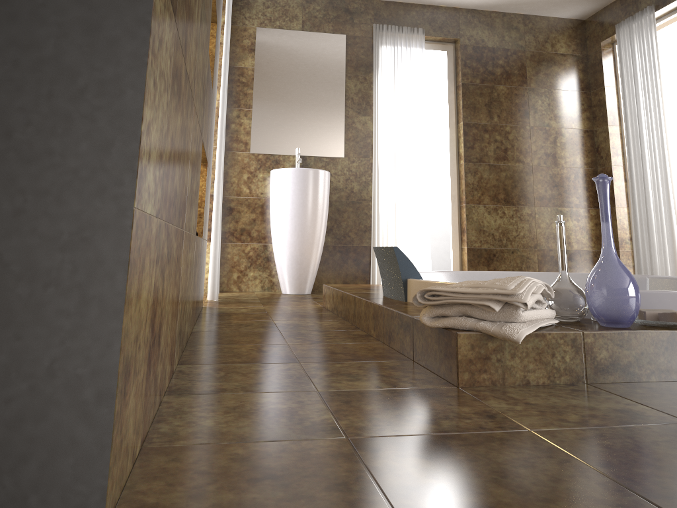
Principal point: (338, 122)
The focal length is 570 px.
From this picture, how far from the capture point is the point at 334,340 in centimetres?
201

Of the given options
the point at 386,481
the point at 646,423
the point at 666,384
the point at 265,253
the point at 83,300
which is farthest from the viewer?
the point at 265,253

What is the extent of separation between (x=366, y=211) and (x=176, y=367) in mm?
3206

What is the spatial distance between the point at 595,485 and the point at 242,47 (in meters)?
4.29

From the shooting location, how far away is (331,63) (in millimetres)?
4864

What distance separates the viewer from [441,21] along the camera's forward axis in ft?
16.9

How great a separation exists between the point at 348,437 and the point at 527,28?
16.0ft

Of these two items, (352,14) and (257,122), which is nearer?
(257,122)

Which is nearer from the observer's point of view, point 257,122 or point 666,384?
point 666,384

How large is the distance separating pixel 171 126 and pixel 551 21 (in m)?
4.97

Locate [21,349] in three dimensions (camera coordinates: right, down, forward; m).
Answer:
(-0.36, 0.26, 0.66)

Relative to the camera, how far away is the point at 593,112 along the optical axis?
5236 millimetres

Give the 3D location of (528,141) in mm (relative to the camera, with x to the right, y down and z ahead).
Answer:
(1685, 166, 5065)

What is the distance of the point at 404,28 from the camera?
5037 mm

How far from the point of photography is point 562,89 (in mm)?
5239

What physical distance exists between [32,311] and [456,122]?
15.3 feet

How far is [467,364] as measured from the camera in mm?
1363

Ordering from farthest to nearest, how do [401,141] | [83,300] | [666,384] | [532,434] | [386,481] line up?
[401,141], [666,384], [532,434], [386,481], [83,300]

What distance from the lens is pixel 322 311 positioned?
3013mm

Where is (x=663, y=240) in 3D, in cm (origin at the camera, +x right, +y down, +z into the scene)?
(241, 87, 424)

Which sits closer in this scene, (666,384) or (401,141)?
(666,384)

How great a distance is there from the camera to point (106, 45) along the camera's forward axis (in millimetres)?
750

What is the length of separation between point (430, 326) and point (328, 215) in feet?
10.4
